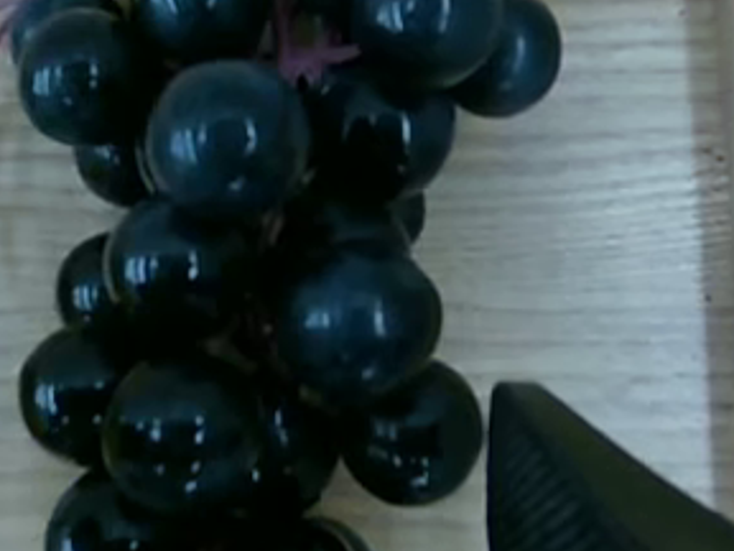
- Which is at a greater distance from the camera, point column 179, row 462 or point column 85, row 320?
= point column 85, row 320
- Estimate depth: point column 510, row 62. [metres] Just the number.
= 0.147
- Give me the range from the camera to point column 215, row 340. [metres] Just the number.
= 0.138
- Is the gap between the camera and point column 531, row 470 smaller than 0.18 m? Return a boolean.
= True
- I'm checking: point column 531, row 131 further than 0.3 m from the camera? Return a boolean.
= False
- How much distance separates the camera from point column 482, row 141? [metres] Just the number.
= 0.182
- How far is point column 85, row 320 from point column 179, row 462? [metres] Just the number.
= 0.034
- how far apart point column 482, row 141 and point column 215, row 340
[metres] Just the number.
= 0.070
